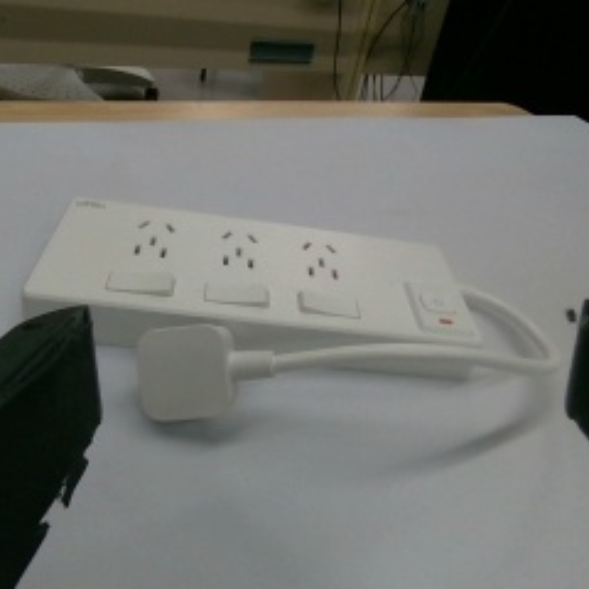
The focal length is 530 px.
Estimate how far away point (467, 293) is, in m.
0.31
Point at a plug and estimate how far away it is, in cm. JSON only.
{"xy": [192, 366], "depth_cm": 20.5}
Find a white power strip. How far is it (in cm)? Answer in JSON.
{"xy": [307, 288], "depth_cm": 26.5}
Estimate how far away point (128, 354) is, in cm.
24.4
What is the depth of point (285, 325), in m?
0.24
